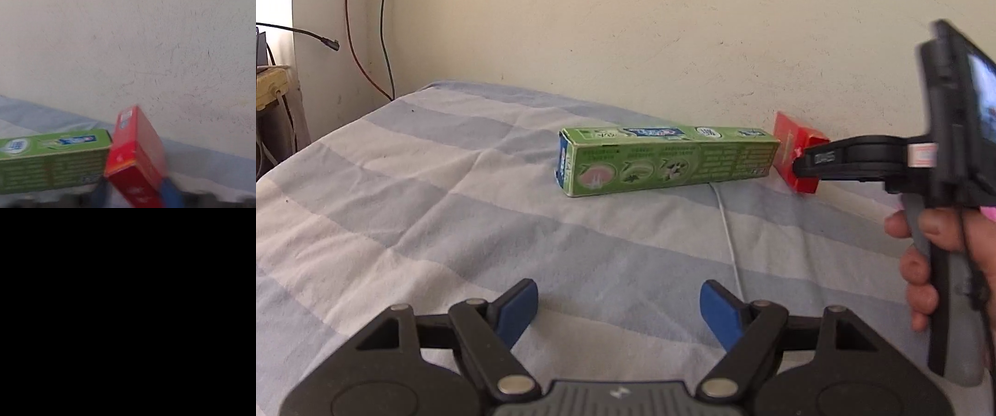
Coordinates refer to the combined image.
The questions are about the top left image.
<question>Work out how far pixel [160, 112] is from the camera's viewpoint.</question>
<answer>25.1 centimeters, roughly.</answer>
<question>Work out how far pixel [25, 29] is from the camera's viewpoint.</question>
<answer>25.7 centimeters, roughly.</answer>
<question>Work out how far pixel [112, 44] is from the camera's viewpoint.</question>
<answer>23.4 centimeters, roughly.</answer>
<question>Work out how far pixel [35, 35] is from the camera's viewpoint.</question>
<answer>25.7 centimeters, roughly.</answer>
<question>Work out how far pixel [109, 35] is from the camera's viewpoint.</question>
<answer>23.0 centimeters, roughly.</answer>
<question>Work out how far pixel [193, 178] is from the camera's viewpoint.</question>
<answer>21.1 centimeters, roughly.</answer>
